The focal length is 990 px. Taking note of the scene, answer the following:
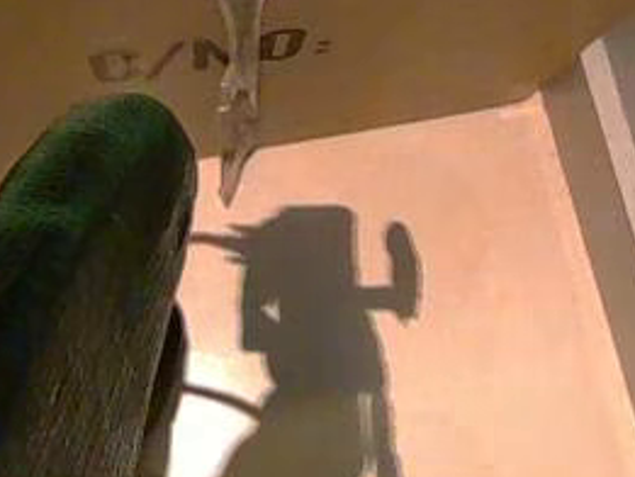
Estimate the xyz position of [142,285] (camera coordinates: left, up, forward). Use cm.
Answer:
(1.5, -0.4, 9.0)

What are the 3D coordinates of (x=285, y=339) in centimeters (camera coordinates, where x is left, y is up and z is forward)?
(2.1, -7.0, 72.5)

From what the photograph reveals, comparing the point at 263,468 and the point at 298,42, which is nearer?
the point at 298,42

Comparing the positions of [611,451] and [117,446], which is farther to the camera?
[611,451]

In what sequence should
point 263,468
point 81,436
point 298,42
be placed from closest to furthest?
point 81,436
point 298,42
point 263,468

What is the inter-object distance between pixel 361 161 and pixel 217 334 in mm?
164

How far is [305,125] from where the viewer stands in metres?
0.692

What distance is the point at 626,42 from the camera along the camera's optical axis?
651 mm

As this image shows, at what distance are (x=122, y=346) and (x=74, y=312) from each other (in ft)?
0.034

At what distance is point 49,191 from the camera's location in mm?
82

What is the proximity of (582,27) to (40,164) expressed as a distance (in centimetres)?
53.1

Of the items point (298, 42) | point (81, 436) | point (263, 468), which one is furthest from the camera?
point (263, 468)

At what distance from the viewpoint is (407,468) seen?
719 millimetres

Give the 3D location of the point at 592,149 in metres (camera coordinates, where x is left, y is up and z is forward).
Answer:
(-0.197, 0.063, 0.686)

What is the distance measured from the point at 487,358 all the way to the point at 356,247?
12.7cm

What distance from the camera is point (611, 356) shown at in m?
0.733

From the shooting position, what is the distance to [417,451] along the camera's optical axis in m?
0.721

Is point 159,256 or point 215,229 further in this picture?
point 215,229

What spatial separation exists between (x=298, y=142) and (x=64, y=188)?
2.166ft

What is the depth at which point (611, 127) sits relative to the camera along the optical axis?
2.188 ft

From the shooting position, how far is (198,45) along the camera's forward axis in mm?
482

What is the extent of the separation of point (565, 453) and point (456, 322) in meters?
0.123

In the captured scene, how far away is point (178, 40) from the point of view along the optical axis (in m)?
0.474
